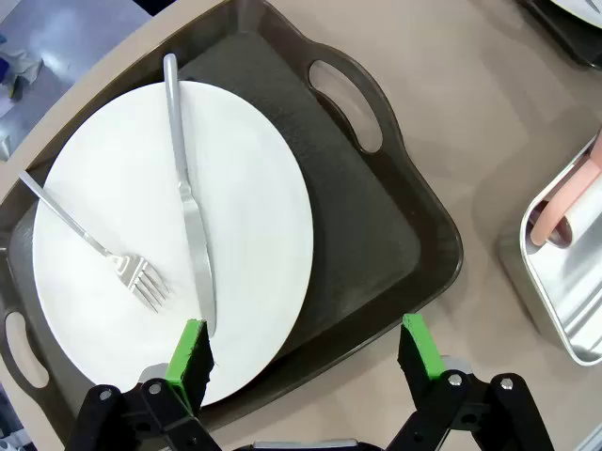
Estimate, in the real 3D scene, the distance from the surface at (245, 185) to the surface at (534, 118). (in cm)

The distance from the surface at (245, 185) to the surface at (534, 118) is 24.8 centimeters.

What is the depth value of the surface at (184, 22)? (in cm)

The surface at (184, 22) is at a depth of 28.5 centimeters.

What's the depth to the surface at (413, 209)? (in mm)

In this image, the depth of the surface at (413, 209) is roughly 232 millimeters.

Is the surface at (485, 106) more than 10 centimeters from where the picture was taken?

Yes.

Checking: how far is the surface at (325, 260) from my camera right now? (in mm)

From the viewpoint of this photo, the surface at (325, 260) is 241 millimeters away.

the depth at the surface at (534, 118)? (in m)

Looking through the camera, the surface at (534, 118) is about 0.234 meters away.

